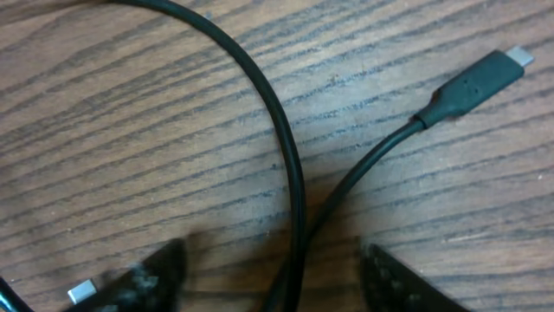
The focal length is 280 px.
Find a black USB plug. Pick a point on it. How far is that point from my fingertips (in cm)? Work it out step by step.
Where the fingertips would meet: at (275, 256), depth: about 9.5 cm
Black USB plug: at (497, 70), depth: about 9.3 cm
Ahead = object depth - fingertip depth = 9.3 - 9.5 = -0.2 cm
Right of the fingertips: about 7.4 cm
Down from the fingertips: about -6.3 cm
Distance = sqrt(ahead^2 + right^2 + down^2) = sqrt((-0.2)^2 + 7.4^2 + (-6.3)^2) = 9.7 cm
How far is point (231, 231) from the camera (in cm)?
10.5
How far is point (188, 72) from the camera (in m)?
0.112
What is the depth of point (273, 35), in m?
0.109
